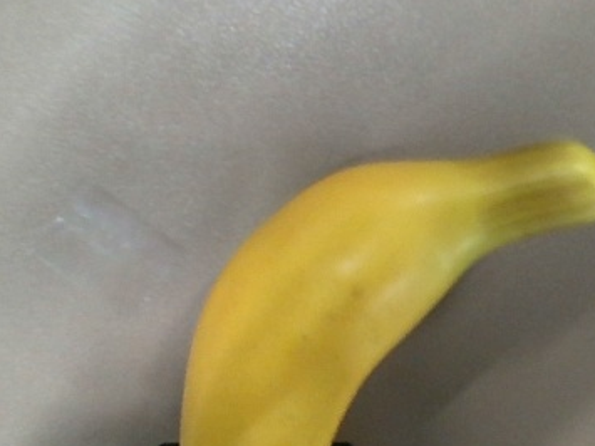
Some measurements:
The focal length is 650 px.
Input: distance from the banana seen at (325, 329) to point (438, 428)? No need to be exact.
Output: 6 cm.
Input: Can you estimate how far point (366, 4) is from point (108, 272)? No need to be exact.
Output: 9 cm.
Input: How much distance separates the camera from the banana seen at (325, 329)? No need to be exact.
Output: 13 cm.
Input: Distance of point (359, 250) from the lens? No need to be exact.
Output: 13 cm.
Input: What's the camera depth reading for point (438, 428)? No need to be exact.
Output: 17 cm.
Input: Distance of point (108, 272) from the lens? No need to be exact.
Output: 16 cm.
